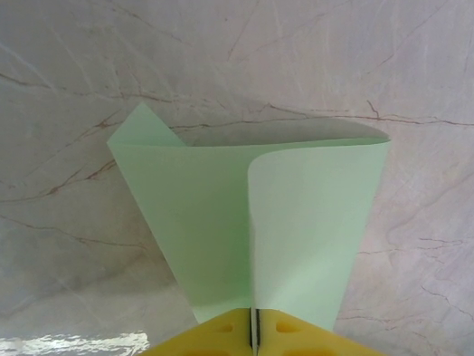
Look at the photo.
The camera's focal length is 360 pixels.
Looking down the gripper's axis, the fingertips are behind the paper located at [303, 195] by 25 mm.
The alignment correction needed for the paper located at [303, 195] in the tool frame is 14 mm to the right and 26 mm up.
